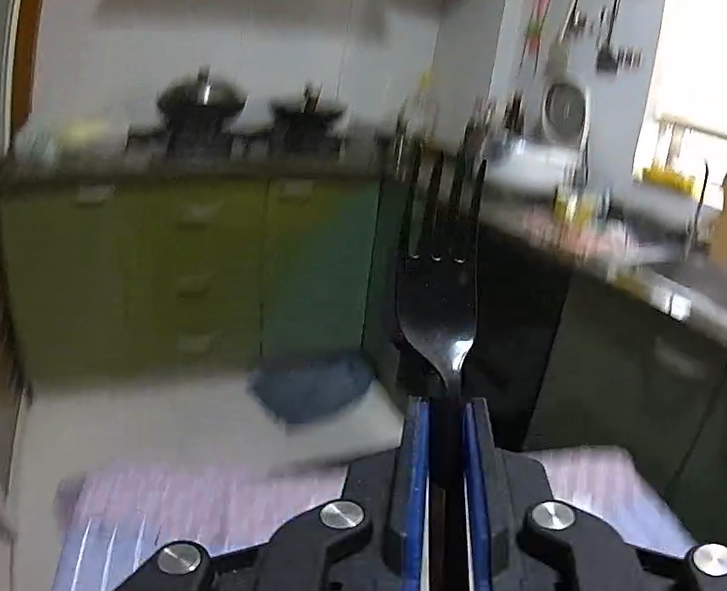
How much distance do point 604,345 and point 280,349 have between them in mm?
1238

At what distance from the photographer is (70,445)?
4.683 feet

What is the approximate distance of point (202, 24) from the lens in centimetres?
178.0

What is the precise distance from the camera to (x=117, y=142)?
1.59 meters

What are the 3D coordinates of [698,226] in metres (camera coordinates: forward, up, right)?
(1.186, 0.188, 0.898)

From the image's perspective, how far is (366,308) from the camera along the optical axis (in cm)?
197.6

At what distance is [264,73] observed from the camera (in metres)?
1.97

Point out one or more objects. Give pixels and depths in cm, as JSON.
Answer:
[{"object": "black plastic fork", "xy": [440, 293], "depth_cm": 14.2}, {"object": "stove", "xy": [211, 143], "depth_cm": 170.9}]

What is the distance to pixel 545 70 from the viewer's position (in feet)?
5.69

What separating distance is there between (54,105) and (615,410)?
2.08 m

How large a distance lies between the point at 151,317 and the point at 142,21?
3.661 ft

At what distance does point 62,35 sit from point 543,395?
2.04 metres

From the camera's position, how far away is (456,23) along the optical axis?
2.08 metres

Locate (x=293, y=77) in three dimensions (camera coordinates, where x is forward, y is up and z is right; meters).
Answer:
(2.025, 0.901, -0.314)

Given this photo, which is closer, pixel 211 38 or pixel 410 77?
pixel 211 38

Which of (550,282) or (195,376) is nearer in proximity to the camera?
(550,282)

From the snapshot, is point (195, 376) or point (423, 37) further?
point (423, 37)

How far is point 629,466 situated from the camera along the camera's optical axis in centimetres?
53.8
